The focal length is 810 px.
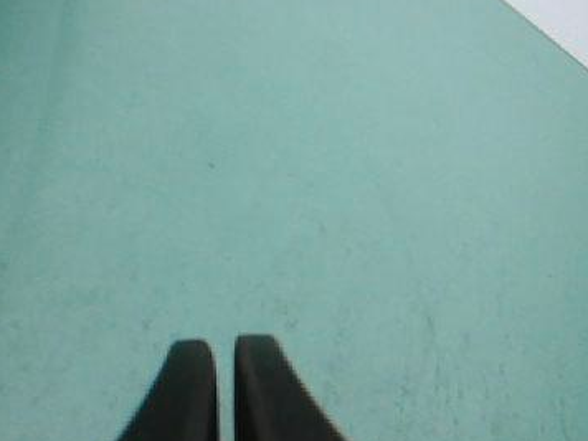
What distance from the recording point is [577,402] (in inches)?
19.34

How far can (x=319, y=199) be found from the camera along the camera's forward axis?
0.418m

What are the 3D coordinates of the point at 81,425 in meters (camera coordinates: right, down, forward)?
(-0.078, 0.076, 0.299)

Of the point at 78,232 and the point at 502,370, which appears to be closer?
the point at 78,232

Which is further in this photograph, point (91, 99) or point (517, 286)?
point (517, 286)

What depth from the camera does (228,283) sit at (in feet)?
1.194

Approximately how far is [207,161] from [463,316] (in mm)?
171

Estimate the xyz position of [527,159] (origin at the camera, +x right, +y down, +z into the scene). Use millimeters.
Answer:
(150, -40, 549)

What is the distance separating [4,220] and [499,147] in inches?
13.19

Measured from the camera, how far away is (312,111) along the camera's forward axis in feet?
1.438

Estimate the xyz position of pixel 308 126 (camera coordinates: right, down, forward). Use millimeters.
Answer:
(7, -50, 431)

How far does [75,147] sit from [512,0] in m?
0.400

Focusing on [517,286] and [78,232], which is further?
[517,286]

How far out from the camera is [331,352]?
38.8 centimetres

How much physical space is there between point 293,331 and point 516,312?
0.542 ft

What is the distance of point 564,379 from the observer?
491 millimetres

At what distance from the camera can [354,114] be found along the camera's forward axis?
18.01 inches

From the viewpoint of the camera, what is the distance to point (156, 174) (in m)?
0.359

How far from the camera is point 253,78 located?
418mm

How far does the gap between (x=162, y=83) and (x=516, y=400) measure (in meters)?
0.253

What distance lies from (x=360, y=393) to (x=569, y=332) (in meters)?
0.178
